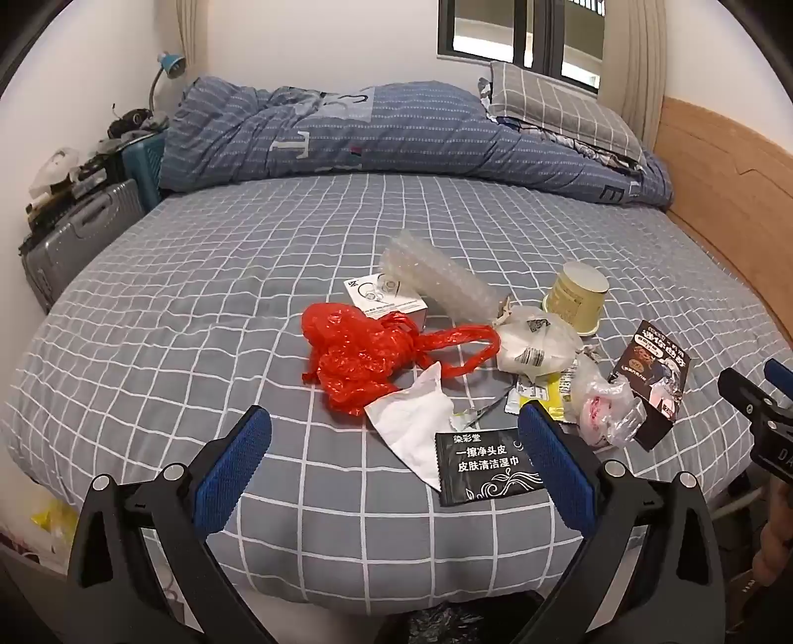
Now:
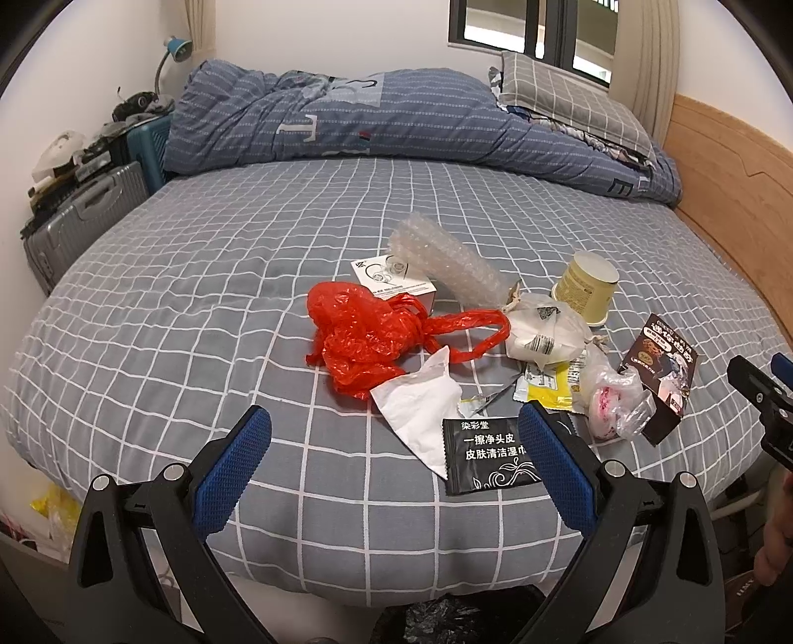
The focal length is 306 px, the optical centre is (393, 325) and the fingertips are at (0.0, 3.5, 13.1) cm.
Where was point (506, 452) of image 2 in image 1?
[498, 463]
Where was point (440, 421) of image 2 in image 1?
[433, 435]
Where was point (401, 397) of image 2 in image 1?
[395, 413]
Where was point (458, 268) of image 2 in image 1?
[448, 284]
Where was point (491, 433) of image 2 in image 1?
[483, 445]
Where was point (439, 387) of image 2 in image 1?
[432, 402]
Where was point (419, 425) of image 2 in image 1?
[413, 439]
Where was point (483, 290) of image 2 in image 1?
[474, 305]
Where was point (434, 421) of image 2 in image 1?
[427, 435]
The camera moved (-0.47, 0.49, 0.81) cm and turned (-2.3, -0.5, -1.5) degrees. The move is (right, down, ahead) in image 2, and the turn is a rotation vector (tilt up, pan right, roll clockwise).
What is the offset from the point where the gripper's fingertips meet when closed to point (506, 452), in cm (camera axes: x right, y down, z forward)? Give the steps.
Match in image 1: (498, 463)
Lens distortion: too large to triangulate
Depth ≈ 21.0 cm
Right of the camera ≈ 8.7 cm
Down from the camera ≈ 9.8 cm
From the fingertips = (right, down, depth) - fingertips = (8.7, 9.8, 21.0) - (0.0, 3.5, 13.1) = (8.7, 6.3, 7.9) cm
Is that point where the fingertips would close? no
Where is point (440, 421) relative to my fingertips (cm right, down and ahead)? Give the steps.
Match in image 1: (433, 435)
Lens distortion: small
With the camera's turn undone = (433, 435) rotated by (2.3, 0.5, 1.5) degrees = (432, 422)
Disparity in x = 432 - 440 = -8 px, too small to triangulate
Depth ≈ 22.5 cm
Right of the camera ≈ 3.6 cm
Down from the camera ≈ 7.4 cm
From the fingertips = (right, down, depth) - fingertips = (3.6, 7.4, 22.5) - (0.0, 3.5, 13.1) = (3.6, 3.9, 9.4) cm
Is that point where the fingertips would close? no
